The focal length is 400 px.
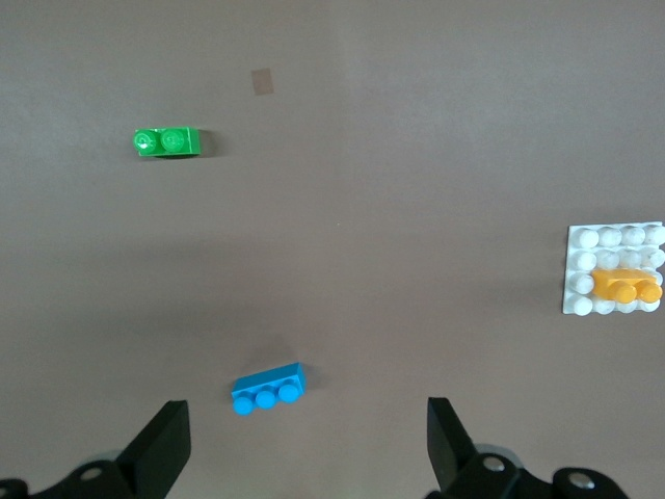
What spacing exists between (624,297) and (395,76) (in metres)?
0.405

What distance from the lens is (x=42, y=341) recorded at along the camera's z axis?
1.842 ft

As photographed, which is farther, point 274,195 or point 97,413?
point 97,413

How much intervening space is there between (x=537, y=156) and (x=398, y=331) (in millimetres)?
301

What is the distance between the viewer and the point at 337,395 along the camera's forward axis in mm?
595

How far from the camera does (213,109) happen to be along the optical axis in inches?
19.79

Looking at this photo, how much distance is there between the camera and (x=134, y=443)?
128mm

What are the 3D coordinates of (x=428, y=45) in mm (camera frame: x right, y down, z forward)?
(115, -258, 494)

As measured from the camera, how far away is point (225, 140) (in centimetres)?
51.1

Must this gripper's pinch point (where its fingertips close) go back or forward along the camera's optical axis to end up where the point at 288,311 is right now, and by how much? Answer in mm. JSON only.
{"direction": "forward", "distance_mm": 399}

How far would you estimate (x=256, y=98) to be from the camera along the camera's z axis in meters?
0.501

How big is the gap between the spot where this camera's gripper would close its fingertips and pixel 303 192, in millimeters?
393

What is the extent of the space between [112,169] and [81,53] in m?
0.140

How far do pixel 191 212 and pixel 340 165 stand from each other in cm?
20.5

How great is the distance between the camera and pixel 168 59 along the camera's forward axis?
488 mm

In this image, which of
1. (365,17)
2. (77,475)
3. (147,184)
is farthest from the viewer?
(147,184)

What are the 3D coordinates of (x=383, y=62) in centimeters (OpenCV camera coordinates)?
(6.0, -23.7, 49.7)

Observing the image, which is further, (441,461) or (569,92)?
(569,92)

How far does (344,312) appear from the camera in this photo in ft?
1.859

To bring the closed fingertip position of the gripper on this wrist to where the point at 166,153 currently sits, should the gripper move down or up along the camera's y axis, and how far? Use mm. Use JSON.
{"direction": "up", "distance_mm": 180}

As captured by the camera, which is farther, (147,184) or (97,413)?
(97,413)

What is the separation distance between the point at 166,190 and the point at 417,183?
327 mm

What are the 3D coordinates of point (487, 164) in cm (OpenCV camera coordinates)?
(20.0, -11.7, 52.8)

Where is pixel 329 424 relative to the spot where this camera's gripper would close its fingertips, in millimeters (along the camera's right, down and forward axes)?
(2, 195, 441)

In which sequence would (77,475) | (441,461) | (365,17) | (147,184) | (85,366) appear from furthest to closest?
(85,366) > (147,184) > (365,17) > (441,461) > (77,475)

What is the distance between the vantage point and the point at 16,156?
1.661 feet

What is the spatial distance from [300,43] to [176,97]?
0.168 m
